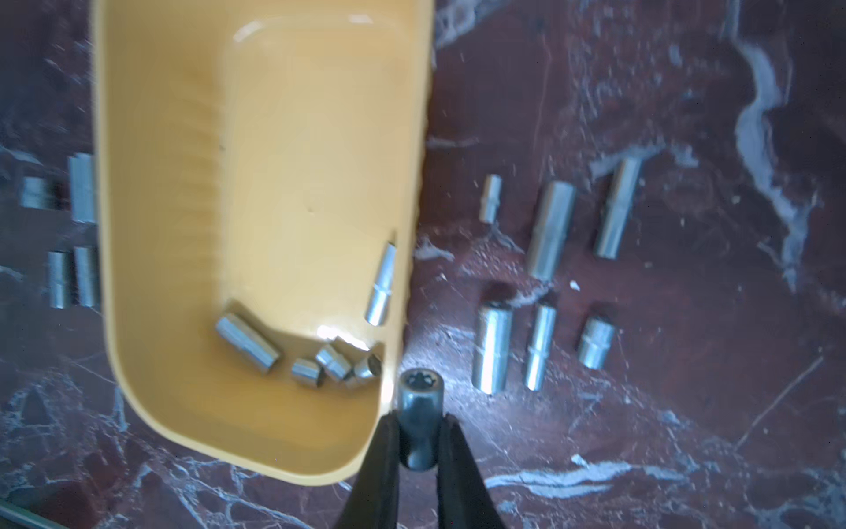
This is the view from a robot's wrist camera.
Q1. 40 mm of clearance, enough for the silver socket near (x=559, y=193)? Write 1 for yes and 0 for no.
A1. 1

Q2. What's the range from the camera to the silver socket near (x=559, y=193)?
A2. 153 mm

